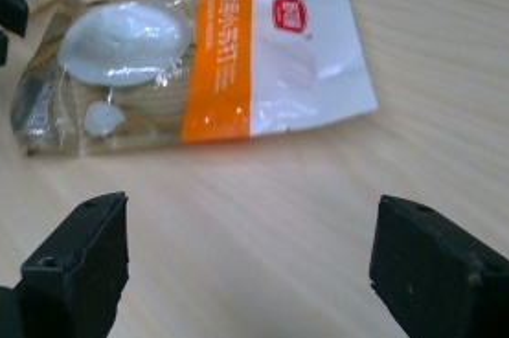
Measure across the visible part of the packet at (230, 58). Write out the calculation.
Actual size ≈ 20.6 cm
Opposite edges: (20, 80), (358, 45)
Size in pixels = √((358 − 20)² + (80 − 45)²) = 340 px
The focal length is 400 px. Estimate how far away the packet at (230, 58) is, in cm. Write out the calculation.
Distance from the camera = focal length × actual size ÷ size in pixels = 400 × 20.6 ÷ 340 = 24.2 cm
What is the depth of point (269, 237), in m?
0.180
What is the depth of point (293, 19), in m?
0.242
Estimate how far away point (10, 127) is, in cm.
25.8
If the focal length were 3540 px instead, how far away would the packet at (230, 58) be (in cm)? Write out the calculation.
Distance from the camera = focal length × actual size ÷ size in pixels = 3540 × 20.6 ÷ 340 = 214.5 cm
